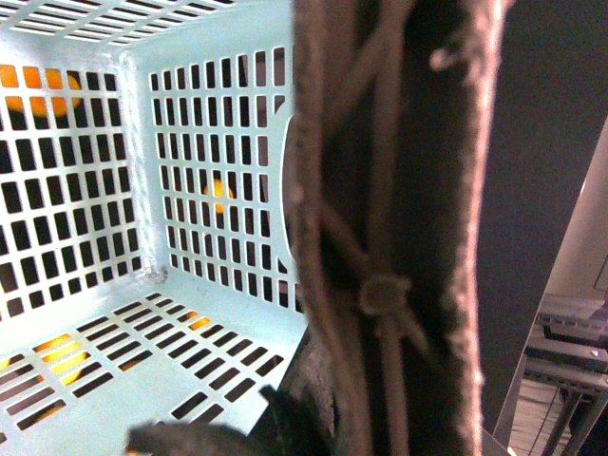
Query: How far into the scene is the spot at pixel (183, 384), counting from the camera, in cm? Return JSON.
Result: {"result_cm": 25.3}
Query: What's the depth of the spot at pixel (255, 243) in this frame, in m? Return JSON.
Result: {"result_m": 0.303}
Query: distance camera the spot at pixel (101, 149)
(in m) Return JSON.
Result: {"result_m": 0.300}
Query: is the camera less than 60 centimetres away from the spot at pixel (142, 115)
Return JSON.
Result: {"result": true}
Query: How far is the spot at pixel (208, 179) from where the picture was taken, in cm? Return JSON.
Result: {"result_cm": 30.3}
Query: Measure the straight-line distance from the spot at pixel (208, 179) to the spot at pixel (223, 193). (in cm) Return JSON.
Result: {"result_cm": 1.7}
